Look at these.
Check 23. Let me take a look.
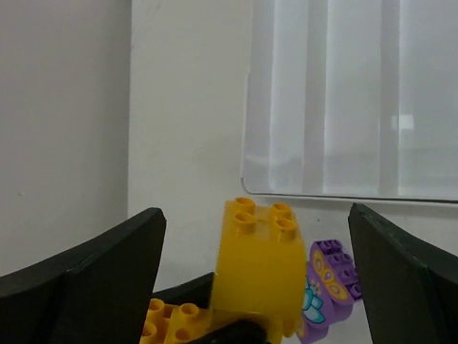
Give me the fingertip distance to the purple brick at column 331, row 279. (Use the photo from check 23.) 206 mm
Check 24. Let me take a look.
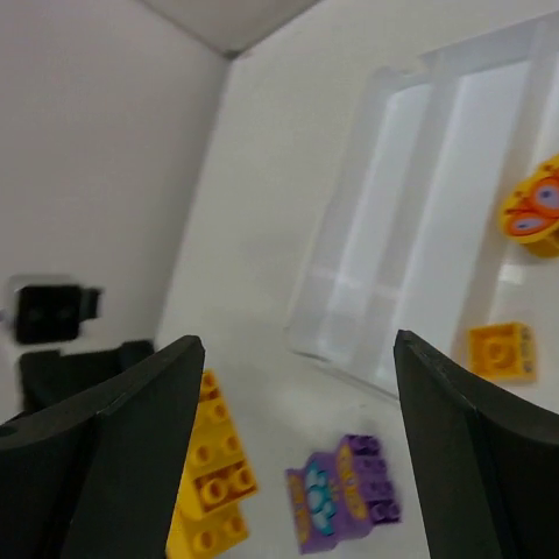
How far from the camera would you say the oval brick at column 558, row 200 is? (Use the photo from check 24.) 255 mm
